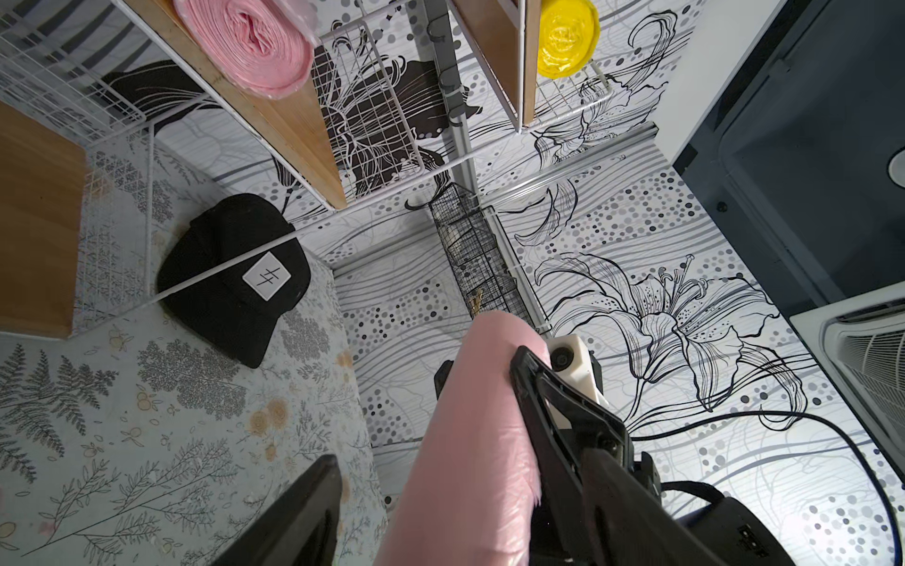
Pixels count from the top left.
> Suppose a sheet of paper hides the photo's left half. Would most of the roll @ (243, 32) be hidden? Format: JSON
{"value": "yes"}
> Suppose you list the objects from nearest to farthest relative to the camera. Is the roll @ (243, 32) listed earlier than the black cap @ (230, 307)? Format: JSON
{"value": "yes"}
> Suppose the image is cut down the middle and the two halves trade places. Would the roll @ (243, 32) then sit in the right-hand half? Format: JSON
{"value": "yes"}
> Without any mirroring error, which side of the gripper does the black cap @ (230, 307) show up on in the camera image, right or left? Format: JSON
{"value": "left"}
